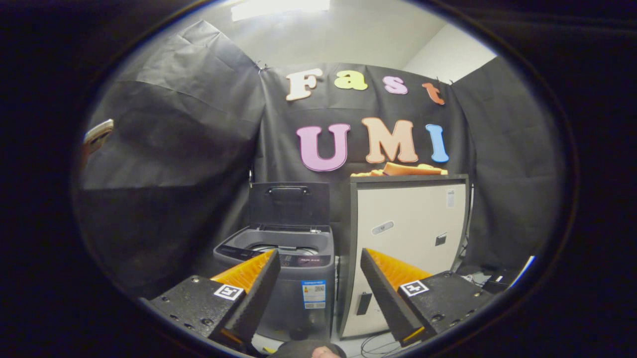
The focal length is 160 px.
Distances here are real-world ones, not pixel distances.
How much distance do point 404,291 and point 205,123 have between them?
2.286ft

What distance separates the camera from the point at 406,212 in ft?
1.131

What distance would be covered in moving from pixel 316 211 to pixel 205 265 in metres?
0.561

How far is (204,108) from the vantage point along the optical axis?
0.420 m

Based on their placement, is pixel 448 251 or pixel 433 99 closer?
pixel 448 251

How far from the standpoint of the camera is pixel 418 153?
82.6 cm

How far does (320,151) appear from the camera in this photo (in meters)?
0.876

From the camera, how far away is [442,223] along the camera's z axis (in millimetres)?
339

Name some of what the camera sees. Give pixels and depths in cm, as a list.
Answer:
- washing machine [291, 268]: 34.2 cm
- pale cabinet [408, 233]: 34.2 cm
- orange clothes [400, 170]: 36.1 cm

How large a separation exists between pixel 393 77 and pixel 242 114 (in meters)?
1.072

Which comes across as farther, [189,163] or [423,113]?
[423,113]

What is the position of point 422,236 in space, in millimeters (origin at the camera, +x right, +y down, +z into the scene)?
(256, 151, 340)

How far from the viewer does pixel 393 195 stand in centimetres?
34.6

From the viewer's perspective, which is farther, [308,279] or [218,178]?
[218,178]

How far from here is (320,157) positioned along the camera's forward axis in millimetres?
875

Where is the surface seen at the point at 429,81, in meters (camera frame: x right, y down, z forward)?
(0.903, -1.003, 0.855)

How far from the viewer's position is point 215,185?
0.570m

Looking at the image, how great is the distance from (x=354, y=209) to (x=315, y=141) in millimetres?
633
